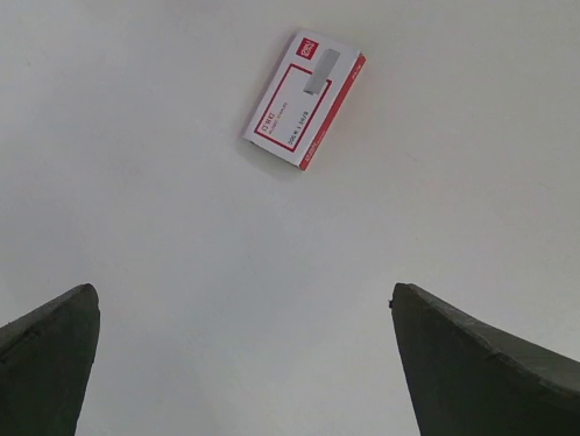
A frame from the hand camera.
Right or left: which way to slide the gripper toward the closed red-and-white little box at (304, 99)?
Relative to the end effector, the closed red-and-white little box at (304, 99) falls on the right.
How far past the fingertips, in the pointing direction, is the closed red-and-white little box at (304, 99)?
Moving straight along its axis, the tool tip reaches the level of the closed red-and-white little box at (304, 99) after 153 mm.
